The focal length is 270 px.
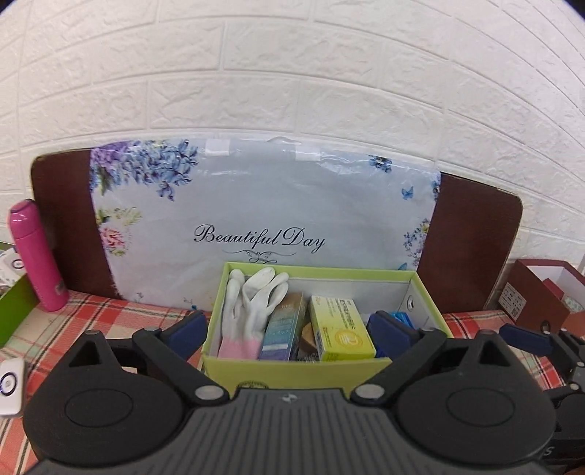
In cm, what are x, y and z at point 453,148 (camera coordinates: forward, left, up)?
(32.4, -23.9, 14.4)

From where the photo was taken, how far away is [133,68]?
0.257 m

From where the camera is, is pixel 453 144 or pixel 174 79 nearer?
pixel 174 79

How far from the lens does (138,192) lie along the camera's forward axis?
12.39 inches

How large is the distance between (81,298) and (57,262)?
8.4 centimetres

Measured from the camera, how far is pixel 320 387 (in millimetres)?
260

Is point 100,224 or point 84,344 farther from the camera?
point 100,224

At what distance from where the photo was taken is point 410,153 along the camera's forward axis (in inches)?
12.98

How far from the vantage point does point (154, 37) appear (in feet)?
0.781

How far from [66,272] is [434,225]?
630mm

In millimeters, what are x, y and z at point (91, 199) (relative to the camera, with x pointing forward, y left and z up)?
(316, 286, 69)

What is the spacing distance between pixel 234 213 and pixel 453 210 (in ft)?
1.024

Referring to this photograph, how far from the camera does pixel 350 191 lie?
329mm

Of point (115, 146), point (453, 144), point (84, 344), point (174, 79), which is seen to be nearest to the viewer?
point (84, 344)

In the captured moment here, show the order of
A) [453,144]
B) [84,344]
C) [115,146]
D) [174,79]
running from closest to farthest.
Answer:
1. [84,344]
2. [174,79]
3. [115,146]
4. [453,144]

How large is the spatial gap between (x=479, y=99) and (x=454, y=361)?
0.400 meters

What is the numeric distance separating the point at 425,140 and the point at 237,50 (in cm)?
27.2

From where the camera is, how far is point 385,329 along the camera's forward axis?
117 mm

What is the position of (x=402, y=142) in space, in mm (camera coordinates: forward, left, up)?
(323, -152, 141)

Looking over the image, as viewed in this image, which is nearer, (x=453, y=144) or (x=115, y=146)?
(x=115, y=146)

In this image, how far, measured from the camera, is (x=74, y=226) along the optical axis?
335mm

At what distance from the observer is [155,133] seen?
0.304 metres

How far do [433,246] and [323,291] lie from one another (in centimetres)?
18.3
